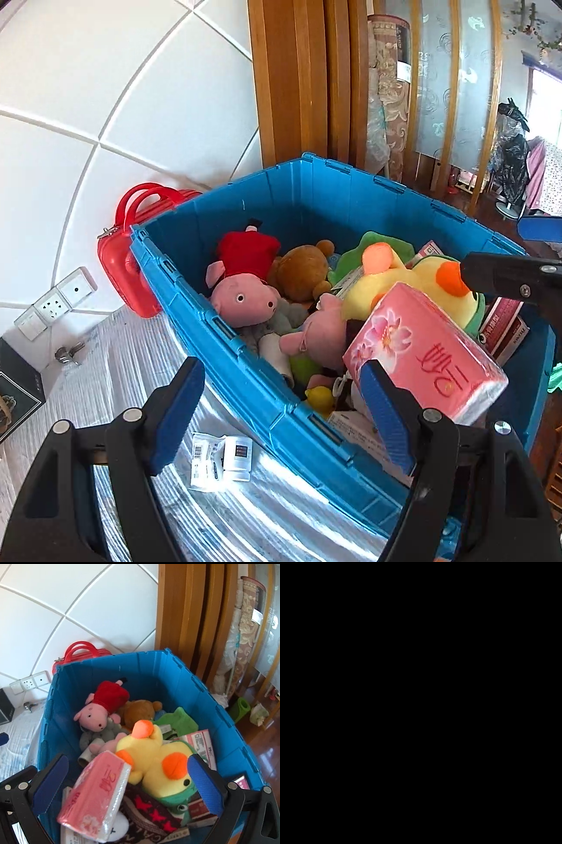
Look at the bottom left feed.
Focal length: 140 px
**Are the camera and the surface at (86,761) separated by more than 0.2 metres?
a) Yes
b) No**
a

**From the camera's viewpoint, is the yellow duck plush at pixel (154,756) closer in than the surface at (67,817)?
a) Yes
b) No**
b

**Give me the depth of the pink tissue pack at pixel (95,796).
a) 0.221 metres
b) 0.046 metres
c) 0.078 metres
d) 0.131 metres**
d

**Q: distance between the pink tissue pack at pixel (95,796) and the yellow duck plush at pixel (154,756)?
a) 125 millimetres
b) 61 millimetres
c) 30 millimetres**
a

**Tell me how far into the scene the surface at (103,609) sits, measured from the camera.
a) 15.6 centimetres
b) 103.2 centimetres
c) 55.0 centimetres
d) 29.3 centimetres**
c

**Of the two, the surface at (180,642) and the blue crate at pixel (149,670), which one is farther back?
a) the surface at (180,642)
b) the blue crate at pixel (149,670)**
a

